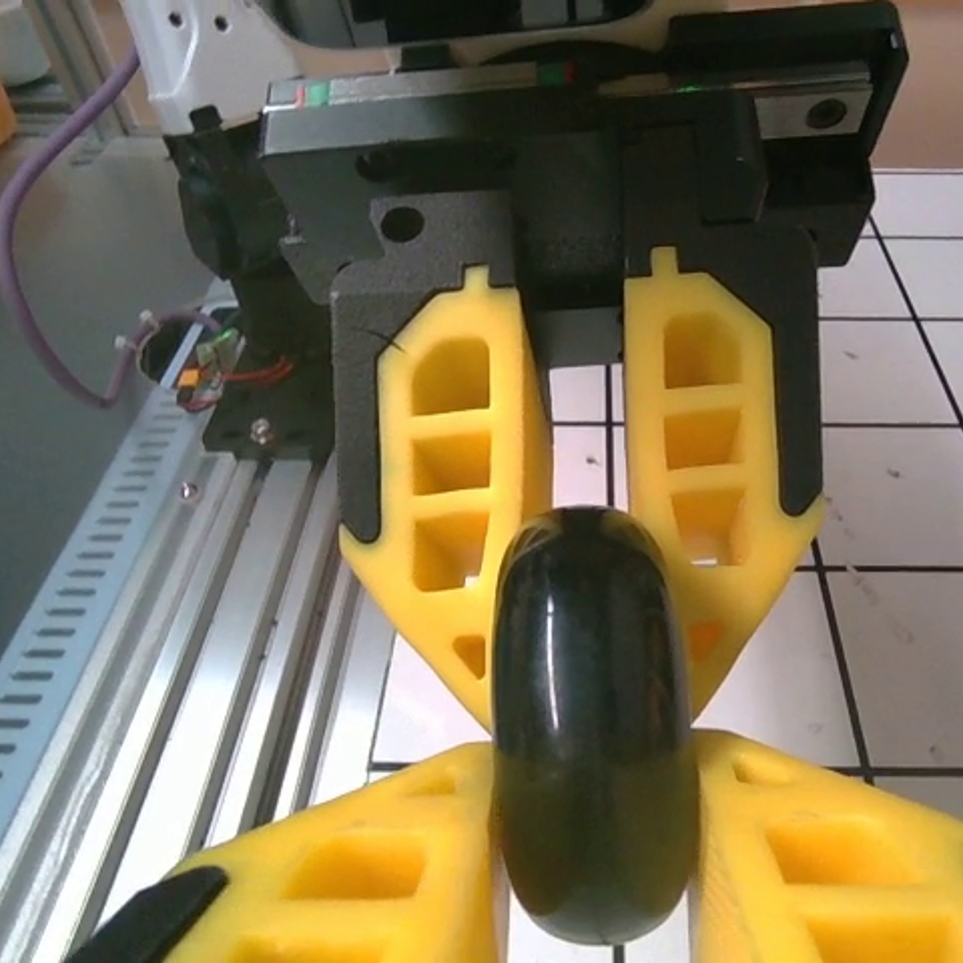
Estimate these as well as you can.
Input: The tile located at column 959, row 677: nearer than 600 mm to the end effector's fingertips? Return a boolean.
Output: true
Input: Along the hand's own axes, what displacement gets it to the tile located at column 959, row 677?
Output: right: 163 mm, down: 152 mm, forward: 202 mm
